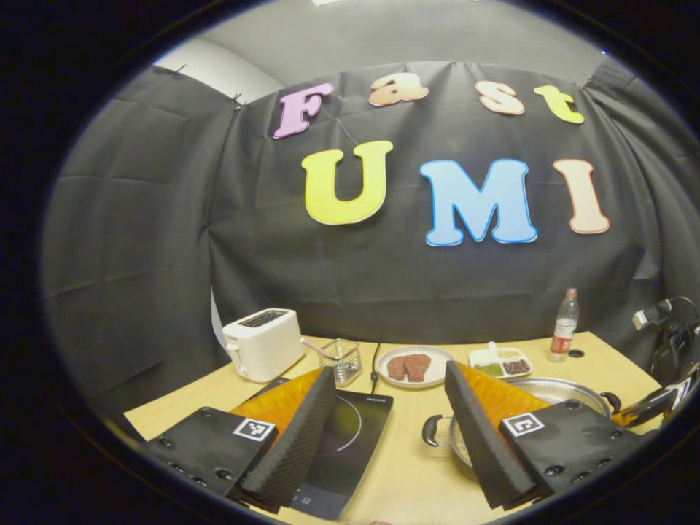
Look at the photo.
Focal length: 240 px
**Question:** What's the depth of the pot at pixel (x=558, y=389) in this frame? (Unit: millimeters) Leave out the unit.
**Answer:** 242

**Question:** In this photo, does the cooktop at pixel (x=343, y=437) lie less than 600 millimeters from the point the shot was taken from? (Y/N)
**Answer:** Y.

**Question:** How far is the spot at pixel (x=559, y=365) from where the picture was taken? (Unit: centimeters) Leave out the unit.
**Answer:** 37.8

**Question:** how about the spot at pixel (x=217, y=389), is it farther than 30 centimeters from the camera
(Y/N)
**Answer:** Y.

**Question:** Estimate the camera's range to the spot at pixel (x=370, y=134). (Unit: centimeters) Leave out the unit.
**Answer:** 75.2

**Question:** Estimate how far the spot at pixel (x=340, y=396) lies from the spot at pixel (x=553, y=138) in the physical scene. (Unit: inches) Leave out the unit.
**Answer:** 44.8

